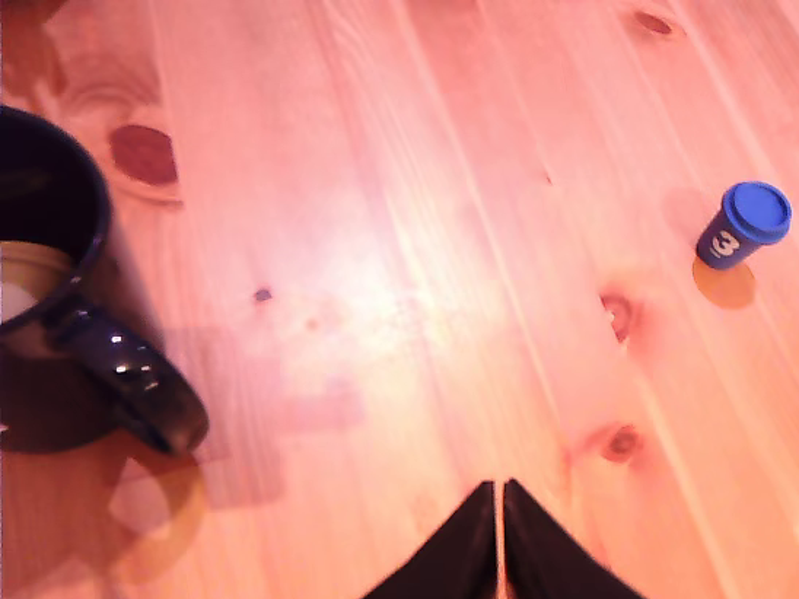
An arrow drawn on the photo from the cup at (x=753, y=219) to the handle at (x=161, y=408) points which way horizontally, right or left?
left

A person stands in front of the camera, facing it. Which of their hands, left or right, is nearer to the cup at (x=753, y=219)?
left

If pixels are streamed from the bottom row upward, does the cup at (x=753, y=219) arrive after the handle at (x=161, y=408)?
yes

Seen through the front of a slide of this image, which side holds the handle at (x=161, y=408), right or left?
left

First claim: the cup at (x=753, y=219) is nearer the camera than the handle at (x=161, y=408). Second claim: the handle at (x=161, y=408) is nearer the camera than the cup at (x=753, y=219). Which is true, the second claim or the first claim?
the second claim

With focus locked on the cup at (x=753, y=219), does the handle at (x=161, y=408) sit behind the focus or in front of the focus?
in front of the focus

